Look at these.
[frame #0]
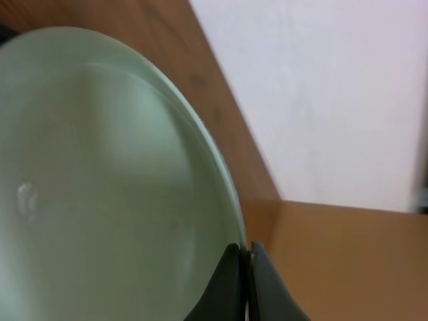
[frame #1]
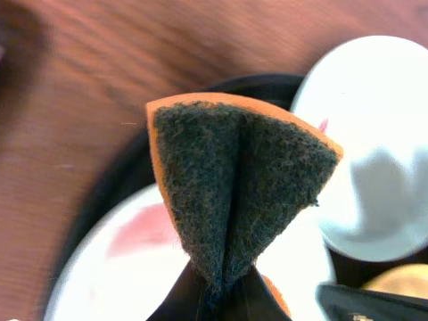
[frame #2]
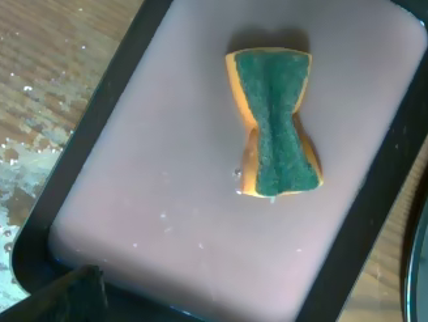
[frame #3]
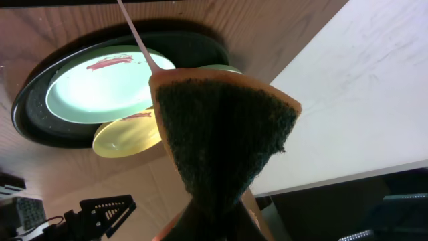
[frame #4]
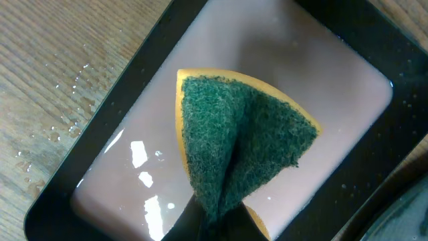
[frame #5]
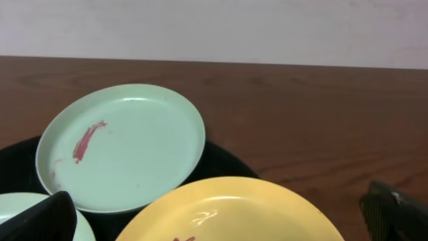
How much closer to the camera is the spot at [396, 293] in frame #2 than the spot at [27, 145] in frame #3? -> 3.6 in
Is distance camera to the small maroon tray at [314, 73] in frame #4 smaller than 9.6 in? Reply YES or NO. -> YES
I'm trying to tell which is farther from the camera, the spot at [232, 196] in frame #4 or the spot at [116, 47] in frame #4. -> The spot at [116, 47] in frame #4
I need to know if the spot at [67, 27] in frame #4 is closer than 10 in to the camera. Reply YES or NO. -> YES
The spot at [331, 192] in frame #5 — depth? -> 13.0 in
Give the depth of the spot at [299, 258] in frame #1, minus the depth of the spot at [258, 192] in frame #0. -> -20.1 in
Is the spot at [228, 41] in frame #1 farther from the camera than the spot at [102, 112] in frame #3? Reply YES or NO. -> NO
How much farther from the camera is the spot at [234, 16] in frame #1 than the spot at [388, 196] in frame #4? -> 1.8 in
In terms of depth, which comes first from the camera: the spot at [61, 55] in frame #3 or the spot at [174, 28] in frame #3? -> The spot at [61, 55] in frame #3
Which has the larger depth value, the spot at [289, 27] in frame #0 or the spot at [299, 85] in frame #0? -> The spot at [299, 85] in frame #0
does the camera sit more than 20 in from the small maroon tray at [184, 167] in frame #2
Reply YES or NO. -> NO
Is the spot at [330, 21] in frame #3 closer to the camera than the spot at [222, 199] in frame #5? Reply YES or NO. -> NO
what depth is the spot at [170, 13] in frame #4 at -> 5.4 in
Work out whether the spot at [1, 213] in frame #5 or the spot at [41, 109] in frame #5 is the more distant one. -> The spot at [41, 109] in frame #5
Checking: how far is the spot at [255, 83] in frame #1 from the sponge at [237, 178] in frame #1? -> 6.1 in
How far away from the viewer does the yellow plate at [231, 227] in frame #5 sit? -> 10.1 in
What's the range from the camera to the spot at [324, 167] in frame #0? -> 28.6 in
